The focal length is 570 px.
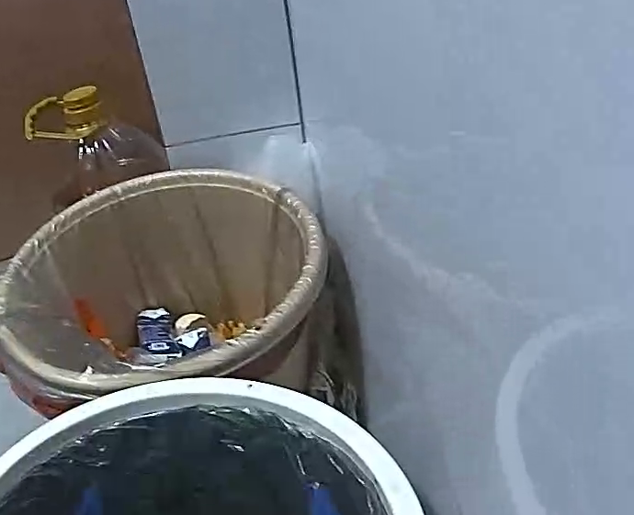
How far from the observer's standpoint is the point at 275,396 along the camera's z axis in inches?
11.67

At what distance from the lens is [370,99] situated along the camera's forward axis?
0.301 m

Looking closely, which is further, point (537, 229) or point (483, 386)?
point (483, 386)

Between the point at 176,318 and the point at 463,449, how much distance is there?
43.5 cm

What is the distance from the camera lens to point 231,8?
47.7 cm

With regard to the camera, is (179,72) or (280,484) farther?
(179,72)

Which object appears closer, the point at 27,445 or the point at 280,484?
the point at 27,445

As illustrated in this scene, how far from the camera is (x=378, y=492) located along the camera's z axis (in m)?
0.242

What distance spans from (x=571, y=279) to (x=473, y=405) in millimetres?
103

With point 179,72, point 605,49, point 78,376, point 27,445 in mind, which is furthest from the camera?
point 179,72

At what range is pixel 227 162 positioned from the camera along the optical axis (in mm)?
573

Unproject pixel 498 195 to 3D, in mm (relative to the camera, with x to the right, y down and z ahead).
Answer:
(57, -21, 170)

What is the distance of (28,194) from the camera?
71.8 centimetres

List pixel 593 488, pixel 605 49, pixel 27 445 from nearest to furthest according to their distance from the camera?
pixel 605 49
pixel 593 488
pixel 27 445

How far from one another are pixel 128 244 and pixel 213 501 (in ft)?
1.000

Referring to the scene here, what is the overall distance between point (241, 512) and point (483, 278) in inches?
9.06

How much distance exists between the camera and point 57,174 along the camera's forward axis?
71.2 cm

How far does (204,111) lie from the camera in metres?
0.536

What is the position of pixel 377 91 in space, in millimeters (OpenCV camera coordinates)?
(33, -86, 283)

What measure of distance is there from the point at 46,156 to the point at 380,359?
54.5cm

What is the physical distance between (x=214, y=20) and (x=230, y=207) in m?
0.181

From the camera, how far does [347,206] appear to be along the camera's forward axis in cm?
42.2

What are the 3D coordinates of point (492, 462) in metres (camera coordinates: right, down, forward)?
(0.071, 0.075, 0.201)
